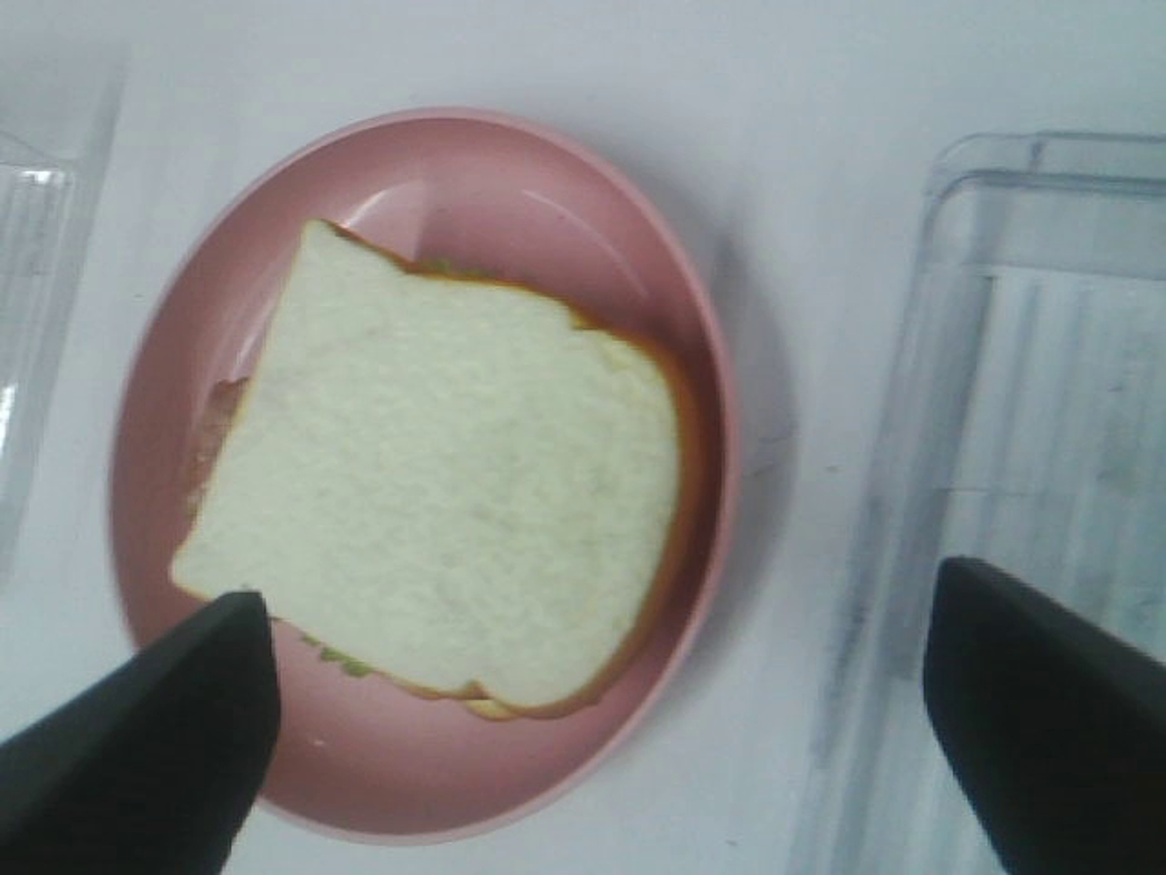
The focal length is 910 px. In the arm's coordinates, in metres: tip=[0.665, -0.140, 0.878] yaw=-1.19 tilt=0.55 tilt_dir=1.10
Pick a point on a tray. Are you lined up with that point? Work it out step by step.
Tray: pixel (1021, 456)
Where the gripper would land: (763, 538)
Gap right in the image ≈ 0.064 m
Gap up in the image ≈ 0.024 m
Image right, in the arm's axes = (cos(yaw), sin(yaw)) = (cos(-1.19), sin(-1.19)) = (0.372, -0.928)
Image up, in the arm's axes = (-sin(yaw), cos(yaw)) = (0.928, 0.372)
Move = gap right · image right + gap up · image up = 0.064 · (0.372, -0.928) + 0.024 · (0.928, 0.372) = (0.046, -0.050) m
Target = tip + move = (0.665, -0.140) + (0.046, -0.050) = (0.711, -0.190) m
Distance to move = √(0.046² + (-0.050)²) = 0.068 m
Lined up (within 0.02 m)? 0.068 ≥ 0.02, so no
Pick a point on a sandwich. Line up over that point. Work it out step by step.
Sandwich: pixel (447, 476)
Where the gripper would land: (763, 538)
Gap right in the image ≈ -0.071 m
Gap up in the image ≈ 0.017 m
Image right, in the arm's axes = (cos(yaw), sin(yaw)) = (cos(-1.19), sin(-1.19)) = (0.372, -0.928)
Image up, in the arm's axes = (-sin(yaw), cos(yaw)) = (0.928, 0.372)
Move = gap right · image right + gap up · image up = -0.071 · (0.372, -0.928) + 0.017 · (0.928, 0.372) = (-0.011, 0.072) m
Target = tip + move = (0.665, -0.140) + (-0.011, 0.072) = (0.654, -0.068) m
Distance to move = √((-0.011)² + 0.072²) = 0.073 m
Lined up to begin with (within 0.02 m)? 0.073 ≥ 0.02, so no
